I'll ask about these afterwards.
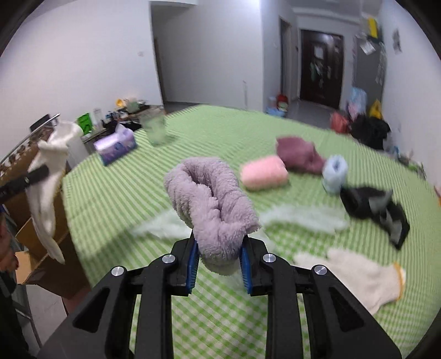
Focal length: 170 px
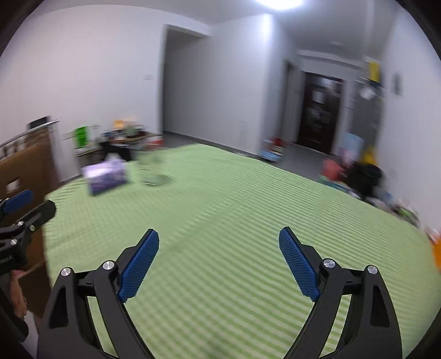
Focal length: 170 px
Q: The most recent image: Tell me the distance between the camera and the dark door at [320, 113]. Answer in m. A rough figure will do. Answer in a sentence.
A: The estimated depth of the dark door at [320, 113] from the camera is 3.79 m.
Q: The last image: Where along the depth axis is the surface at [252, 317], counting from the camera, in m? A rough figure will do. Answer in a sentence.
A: The surface at [252, 317] sits 0.18 m from the camera.
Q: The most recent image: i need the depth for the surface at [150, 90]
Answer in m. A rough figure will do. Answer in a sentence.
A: The surface at [150, 90] lies at roughly 2.37 m from the camera.
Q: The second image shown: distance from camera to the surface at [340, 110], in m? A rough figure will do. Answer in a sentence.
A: Along the camera's viewing axis, the surface at [340, 110] is 3.39 m out.
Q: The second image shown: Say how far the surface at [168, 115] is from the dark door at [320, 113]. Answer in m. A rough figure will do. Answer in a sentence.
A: Measured point to point, the surface at [168, 115] and the dark door at [320, 113] are 4.11 m apart.
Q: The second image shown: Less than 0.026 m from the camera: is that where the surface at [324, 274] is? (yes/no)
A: no
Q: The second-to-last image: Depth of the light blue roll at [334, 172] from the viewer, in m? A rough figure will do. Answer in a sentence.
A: The light blue roll at [334, 172] appears at a camera distance of 0.29 m.
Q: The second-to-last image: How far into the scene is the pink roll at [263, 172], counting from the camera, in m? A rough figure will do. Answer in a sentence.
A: Along the camera's viewing axis, the pink roll at [263, 172] is 0.32 m out.
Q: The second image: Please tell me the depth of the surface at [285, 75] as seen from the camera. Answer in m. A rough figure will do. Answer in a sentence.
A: The distance between the lens and the surface at [285, 75] is 2.94 m.
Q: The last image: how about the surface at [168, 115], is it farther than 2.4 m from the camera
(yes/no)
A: yes
